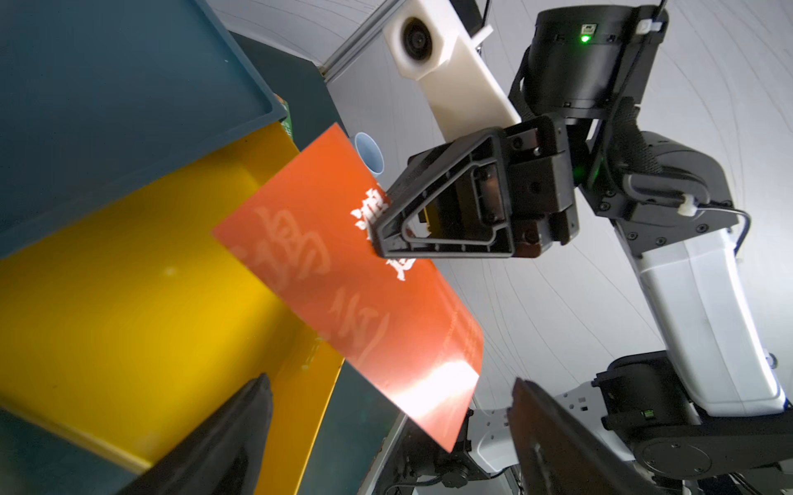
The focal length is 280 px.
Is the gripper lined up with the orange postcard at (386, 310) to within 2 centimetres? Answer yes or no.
Yes
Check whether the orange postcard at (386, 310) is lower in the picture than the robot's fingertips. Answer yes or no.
No.
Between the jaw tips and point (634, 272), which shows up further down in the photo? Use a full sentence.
In the photo, the jaw tips appear further down.
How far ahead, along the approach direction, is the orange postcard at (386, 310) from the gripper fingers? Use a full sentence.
Counting only the direction the gripper points, the orange postcard at (386, 310) is ahead of the jaw tips by 33 millimetres.
